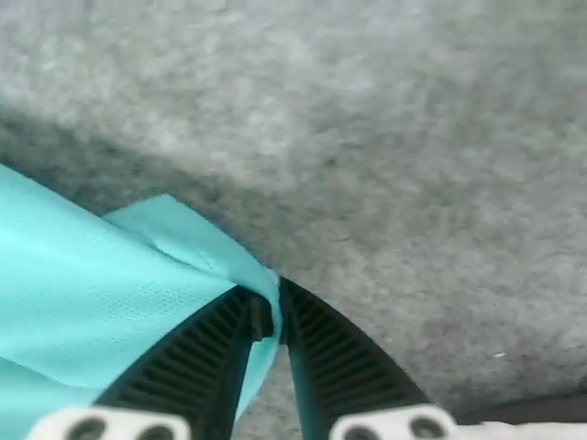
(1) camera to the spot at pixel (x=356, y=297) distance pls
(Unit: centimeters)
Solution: roughly 14.6 cm
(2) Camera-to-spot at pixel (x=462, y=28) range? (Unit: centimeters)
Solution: roughly 11.0 cm
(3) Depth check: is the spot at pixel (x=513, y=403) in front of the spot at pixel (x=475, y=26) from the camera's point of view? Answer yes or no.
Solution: no
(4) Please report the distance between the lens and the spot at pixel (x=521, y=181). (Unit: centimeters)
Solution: roughly 12.8 cm
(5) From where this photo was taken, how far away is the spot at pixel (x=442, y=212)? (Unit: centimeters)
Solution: roughly 13.3 cm
